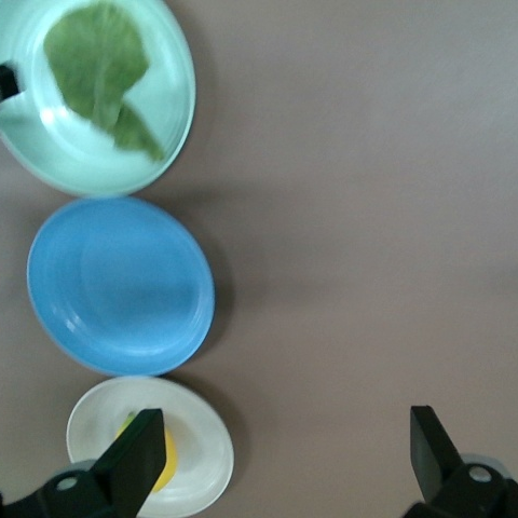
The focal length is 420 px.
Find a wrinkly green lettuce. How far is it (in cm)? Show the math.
Position in the image: (94, 45)
Edge pixels: (66, 104), (143, 75)
Apparent size = sqrt((143 - 66)^2 + (104 - 75)^2) = 82 px
Actual size ≈ 7.7 cm
Distance = focal length * actual size / apparent size = 420 * 7.7 / 82 = 39.4 cm
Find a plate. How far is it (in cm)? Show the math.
Position in the image: (121, 283)
Edge pixels: (28, 286), (213, 286)
Apparent size = 213 - 28 = 185 px
Actual size ≈ 19.2 cm
Distance = focal length * actual size / apparent size = 420 * 19.2 / 185 = 43.6 cm
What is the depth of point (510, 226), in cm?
40.8
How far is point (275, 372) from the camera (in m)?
0.472
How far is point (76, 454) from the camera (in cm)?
49.7
